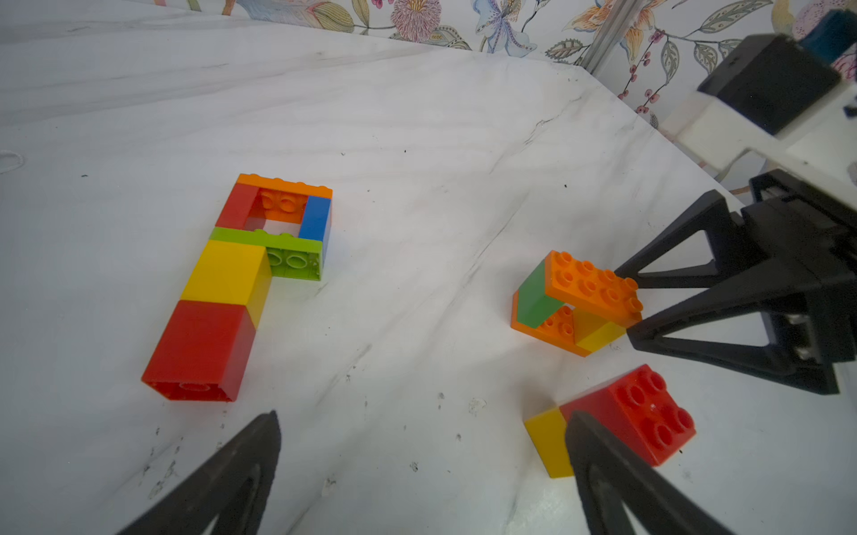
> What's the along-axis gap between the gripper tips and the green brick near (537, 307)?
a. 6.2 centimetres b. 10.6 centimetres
b
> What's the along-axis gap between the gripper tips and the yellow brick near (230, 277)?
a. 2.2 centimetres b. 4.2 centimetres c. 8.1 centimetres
c
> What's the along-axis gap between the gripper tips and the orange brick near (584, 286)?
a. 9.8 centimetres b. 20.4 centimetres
a
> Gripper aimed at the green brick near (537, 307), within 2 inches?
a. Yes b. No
b
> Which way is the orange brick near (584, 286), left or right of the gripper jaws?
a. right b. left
a
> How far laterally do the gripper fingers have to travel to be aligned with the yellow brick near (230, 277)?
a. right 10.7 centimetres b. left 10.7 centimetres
b
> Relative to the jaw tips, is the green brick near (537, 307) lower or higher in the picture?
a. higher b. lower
a
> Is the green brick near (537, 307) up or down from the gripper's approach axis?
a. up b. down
b
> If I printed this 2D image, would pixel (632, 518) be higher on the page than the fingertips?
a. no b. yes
a
